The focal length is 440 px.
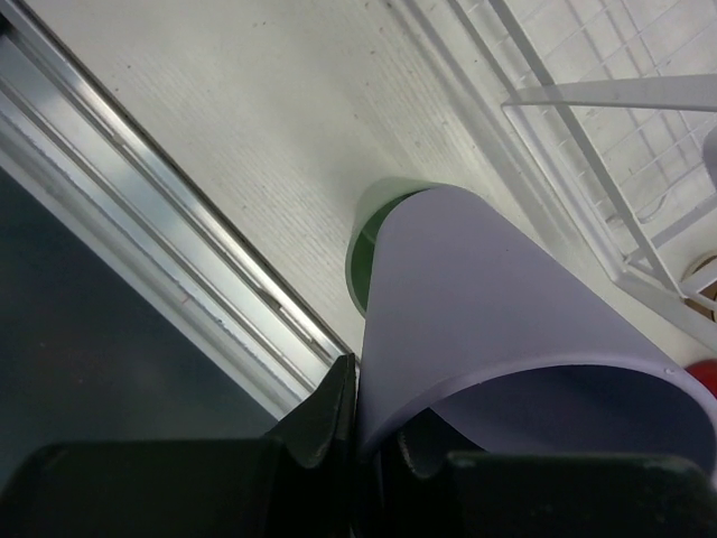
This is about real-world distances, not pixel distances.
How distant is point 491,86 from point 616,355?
0.292 m

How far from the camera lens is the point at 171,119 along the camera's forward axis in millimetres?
308

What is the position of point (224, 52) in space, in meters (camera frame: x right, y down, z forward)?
(-0.097, -0.151, 0.295)

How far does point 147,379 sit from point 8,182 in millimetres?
186

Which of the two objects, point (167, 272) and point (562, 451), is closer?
point (562, 451)

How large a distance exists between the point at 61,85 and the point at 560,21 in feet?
1.136

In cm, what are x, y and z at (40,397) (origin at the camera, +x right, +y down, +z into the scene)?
(-28.9, 10.7, 38.5)

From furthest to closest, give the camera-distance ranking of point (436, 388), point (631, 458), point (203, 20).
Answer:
point (203, 20) → point (436, 388) → point (631, 458)

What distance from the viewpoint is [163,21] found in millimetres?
285

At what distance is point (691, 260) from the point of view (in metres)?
0.393

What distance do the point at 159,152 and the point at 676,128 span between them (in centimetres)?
39.7

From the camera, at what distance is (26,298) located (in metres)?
0.345

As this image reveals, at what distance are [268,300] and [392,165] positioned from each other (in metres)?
0.148

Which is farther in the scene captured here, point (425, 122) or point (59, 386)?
point (59, 386)

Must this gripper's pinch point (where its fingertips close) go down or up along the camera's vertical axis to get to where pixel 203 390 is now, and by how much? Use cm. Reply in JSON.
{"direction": "down", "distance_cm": 8.4}

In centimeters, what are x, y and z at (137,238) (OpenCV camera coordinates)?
(-17.5, -2.9, 33.3)

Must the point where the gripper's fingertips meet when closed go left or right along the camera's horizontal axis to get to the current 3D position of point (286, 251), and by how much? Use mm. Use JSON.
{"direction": "left", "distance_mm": 64}

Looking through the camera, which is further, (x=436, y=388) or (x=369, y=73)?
(x=369, y=73)

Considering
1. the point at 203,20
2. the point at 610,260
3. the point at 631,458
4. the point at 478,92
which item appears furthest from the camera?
the point at 610,260

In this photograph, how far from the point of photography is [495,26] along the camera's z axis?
305 millimetres

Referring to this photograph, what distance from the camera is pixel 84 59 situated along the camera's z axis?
289mm

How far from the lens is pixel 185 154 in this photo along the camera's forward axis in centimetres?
31.8

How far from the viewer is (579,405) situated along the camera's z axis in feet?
0.424

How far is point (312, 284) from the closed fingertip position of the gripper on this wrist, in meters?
0.222

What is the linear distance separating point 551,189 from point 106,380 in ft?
1.356

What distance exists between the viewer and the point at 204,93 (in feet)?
0.996

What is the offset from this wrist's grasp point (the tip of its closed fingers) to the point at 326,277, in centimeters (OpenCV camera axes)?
(-3.2, -1.7, 21.6)
